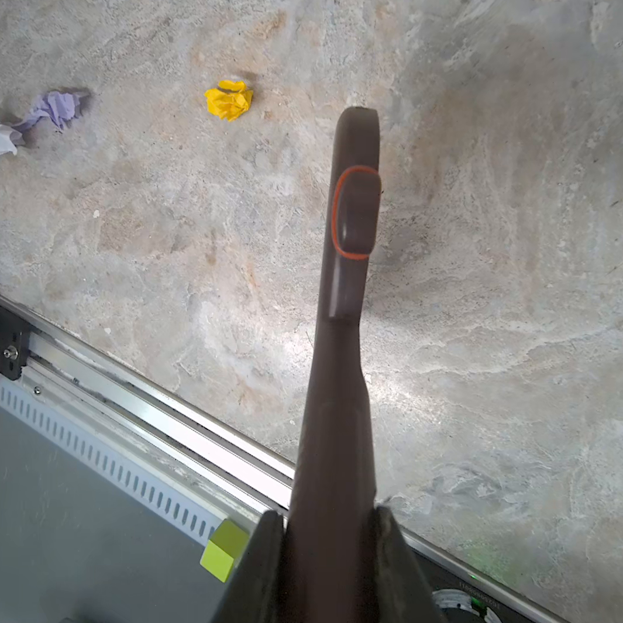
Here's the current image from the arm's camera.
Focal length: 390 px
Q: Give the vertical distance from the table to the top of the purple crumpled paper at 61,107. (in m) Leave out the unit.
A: 0.020
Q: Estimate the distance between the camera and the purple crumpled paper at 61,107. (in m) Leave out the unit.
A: 0.363
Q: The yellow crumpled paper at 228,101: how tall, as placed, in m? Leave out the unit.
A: 0.018
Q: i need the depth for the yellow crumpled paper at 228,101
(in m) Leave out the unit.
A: 0.309
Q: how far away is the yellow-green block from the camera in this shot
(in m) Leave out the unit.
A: 0.364
